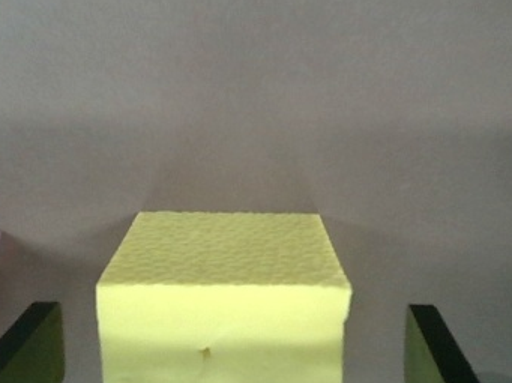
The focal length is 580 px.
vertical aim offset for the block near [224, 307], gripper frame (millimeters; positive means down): -21
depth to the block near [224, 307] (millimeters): 133
